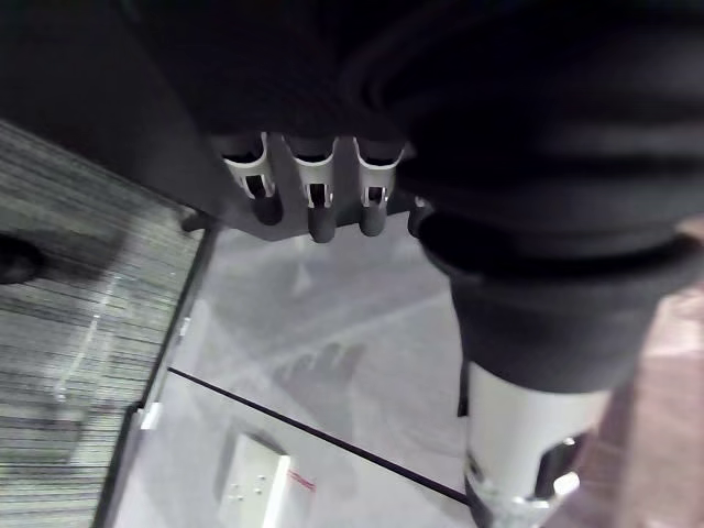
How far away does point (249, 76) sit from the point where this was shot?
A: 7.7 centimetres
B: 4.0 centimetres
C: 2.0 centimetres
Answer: A
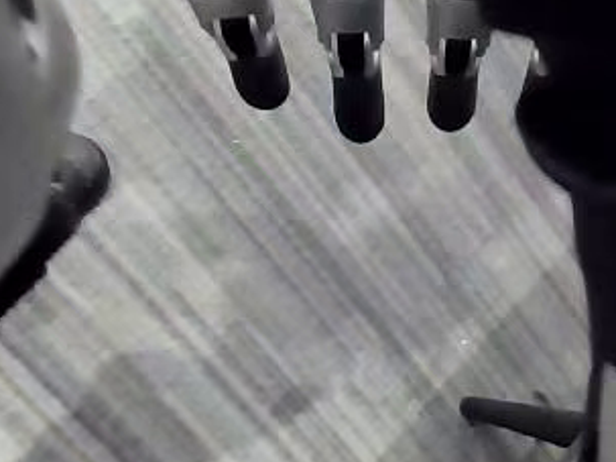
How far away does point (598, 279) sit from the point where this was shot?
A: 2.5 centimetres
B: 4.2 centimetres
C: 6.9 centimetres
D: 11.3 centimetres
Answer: C
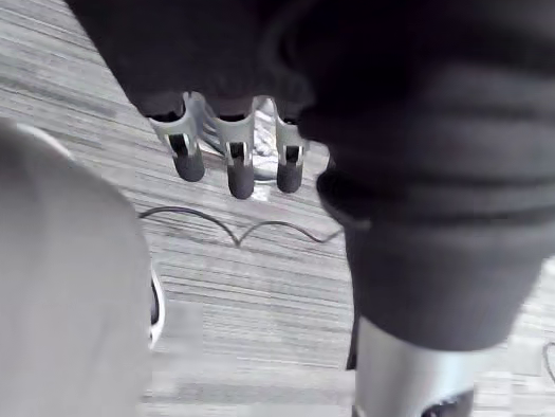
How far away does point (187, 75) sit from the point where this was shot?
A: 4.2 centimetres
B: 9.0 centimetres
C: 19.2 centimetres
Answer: B
